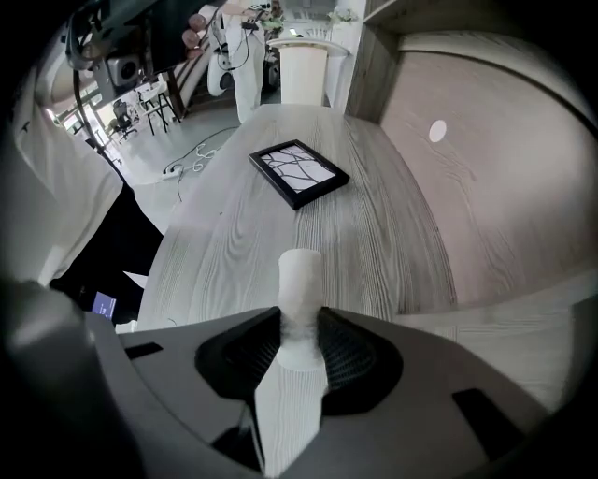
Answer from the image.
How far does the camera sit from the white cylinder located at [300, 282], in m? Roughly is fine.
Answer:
Approximately 0.11 meters.
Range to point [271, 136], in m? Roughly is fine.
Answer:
I'd say 0.30 meters.
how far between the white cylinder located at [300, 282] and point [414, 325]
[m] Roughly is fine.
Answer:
approx 0.16 meters
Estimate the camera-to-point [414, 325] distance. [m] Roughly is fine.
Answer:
Depth: 0.13 meters.
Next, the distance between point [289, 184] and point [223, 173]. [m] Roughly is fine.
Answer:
Close to 0.13 meters.
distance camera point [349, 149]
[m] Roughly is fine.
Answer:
Close to 0.29 meters.
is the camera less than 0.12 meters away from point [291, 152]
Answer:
no
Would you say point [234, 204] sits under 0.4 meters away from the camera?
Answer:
yes
